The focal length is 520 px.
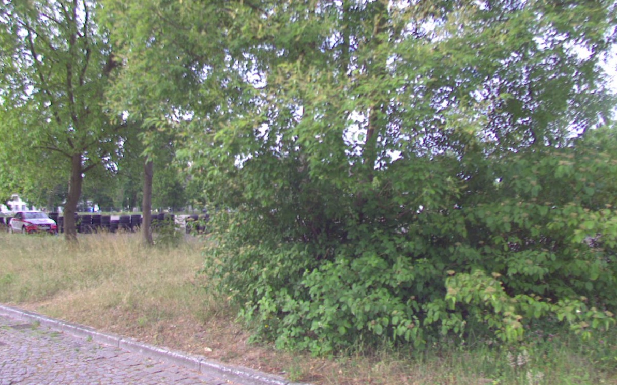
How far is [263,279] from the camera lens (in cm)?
647

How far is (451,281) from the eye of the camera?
5167mm

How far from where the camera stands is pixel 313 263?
5493mm

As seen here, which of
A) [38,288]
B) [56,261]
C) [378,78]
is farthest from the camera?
[56,261]

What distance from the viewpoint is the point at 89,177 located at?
672 inches

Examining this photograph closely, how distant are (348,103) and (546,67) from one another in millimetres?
2413

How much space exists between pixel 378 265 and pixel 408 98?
5.35 ft

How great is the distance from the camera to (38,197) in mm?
14316

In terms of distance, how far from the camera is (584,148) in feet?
18.8

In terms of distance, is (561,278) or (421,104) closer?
(421,104)

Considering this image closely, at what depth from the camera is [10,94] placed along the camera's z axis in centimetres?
1058

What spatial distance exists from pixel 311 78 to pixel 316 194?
2.02 metres

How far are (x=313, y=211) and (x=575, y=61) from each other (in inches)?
125

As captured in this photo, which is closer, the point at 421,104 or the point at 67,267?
the point at 421,104

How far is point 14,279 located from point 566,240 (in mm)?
9042

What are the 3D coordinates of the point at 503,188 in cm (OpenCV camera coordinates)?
(197, -4, 540)

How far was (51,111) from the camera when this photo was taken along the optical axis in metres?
13.1

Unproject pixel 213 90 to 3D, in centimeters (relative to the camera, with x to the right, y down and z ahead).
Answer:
(-80, -83, 429)

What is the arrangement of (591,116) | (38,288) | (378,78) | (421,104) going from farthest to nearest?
(38,288) > (591,116) > (378,78) > (421,104)

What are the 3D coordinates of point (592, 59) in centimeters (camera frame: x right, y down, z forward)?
(281, -128, 536)

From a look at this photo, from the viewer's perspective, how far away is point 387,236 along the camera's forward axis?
17.6ft

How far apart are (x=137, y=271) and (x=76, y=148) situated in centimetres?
594

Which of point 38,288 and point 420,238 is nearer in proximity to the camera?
point 420,238
